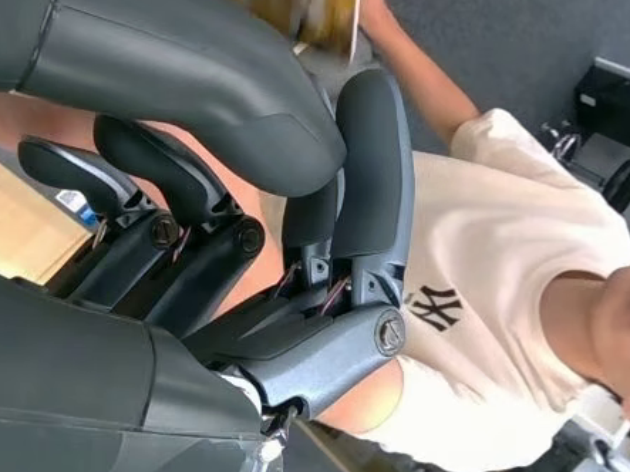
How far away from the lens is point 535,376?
0.673 metres

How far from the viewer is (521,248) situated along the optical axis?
704mm

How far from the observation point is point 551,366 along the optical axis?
664 mm

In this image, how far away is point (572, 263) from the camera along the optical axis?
26.99 inches

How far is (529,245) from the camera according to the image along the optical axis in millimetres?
704

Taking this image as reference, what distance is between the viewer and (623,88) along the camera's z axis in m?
2.737
